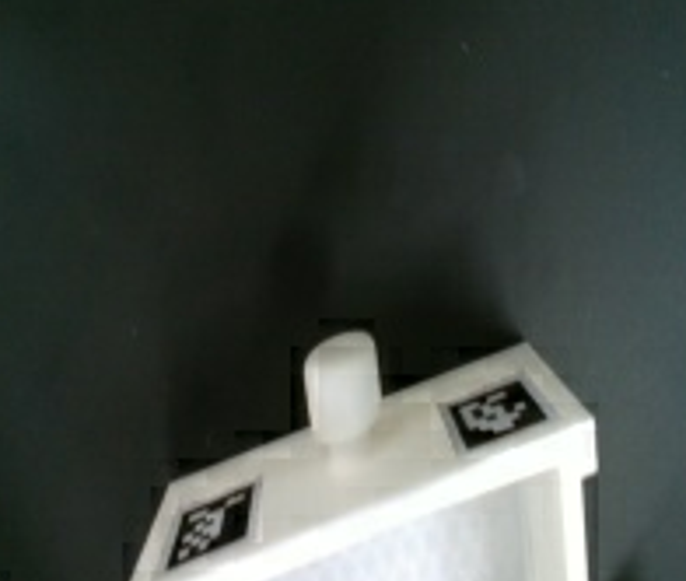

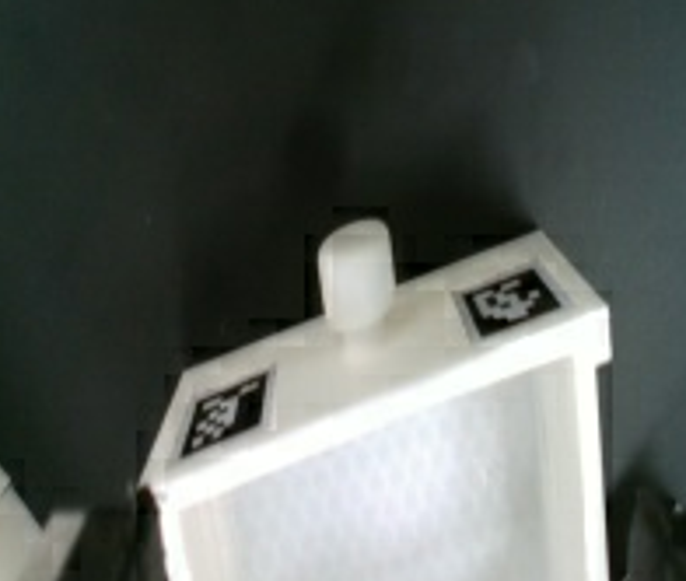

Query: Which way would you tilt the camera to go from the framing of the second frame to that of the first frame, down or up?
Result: Up.
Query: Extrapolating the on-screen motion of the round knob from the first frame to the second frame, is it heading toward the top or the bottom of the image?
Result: The top.
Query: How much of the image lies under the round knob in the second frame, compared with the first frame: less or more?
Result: More.
